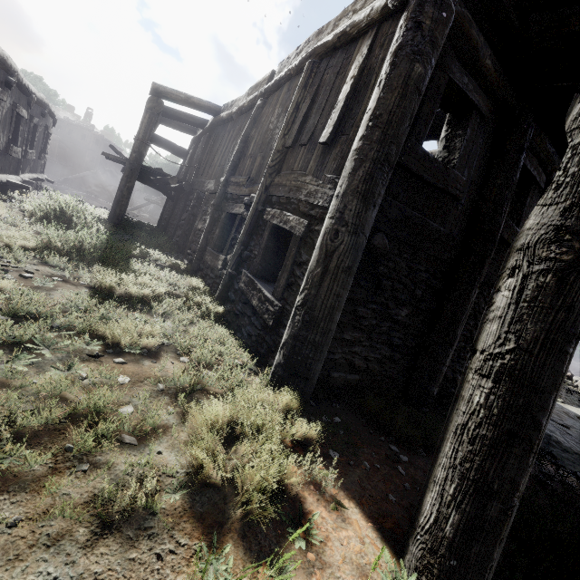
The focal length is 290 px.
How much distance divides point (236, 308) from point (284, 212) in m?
1.74

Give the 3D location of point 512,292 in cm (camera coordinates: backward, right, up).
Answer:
(-168, 129, -1)

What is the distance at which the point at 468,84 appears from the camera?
3799 mm

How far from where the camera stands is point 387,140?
312 centimetres

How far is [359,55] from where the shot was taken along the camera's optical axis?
3910 mm

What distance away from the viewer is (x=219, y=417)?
2.25m

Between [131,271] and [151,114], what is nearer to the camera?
[131,271]

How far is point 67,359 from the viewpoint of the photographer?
2.56 m

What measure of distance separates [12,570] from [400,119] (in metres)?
4.24

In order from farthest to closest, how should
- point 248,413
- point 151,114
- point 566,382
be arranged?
point 566,382 → point 151,114 → point 248,413

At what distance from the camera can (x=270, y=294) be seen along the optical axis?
4086 mm

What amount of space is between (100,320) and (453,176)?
4952mm

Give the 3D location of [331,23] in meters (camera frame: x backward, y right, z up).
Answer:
(-5.09, 0.72, 4.69)

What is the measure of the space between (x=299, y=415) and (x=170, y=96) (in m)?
11.5

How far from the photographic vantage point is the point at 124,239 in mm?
9023

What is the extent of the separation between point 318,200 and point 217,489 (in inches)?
124

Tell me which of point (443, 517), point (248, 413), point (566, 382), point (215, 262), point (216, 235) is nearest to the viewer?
point (443, 517)

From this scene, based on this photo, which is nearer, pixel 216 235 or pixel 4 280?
pixel 4 280

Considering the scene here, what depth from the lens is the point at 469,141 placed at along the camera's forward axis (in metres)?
4.07

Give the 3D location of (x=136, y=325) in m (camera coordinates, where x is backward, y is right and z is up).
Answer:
(-3.43, -1.82, -0.42)

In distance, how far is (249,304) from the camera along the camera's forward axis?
14.9 ft

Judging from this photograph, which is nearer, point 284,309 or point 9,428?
point 9,428

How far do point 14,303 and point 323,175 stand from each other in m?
3.76
